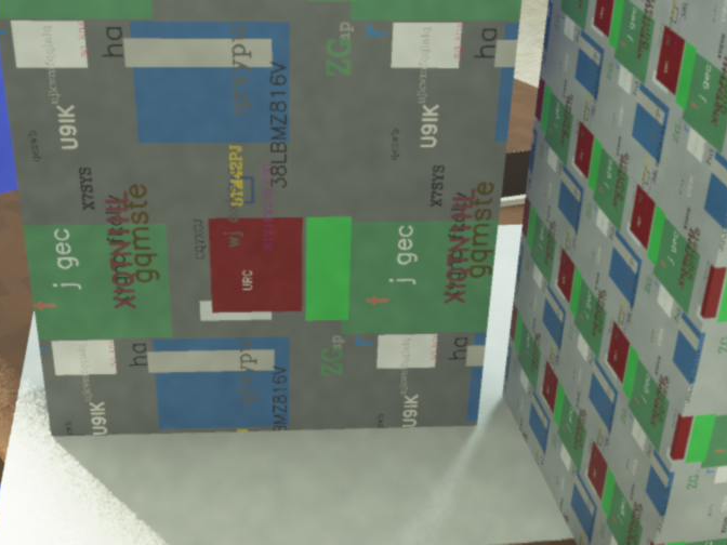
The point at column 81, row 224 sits 53.8 centimetres from the camera.
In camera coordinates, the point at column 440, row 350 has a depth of 59.3 centimetres.
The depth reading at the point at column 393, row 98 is 51.9 centimetres.
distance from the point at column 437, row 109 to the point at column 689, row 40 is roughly 14.9 centimetres
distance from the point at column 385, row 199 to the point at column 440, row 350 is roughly 9.5 centimetres
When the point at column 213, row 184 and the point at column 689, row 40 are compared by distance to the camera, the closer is the point at column 689, row 40.
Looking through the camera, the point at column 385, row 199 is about 54.5 centimetres away.
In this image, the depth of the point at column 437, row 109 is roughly 52.4 centimetres.
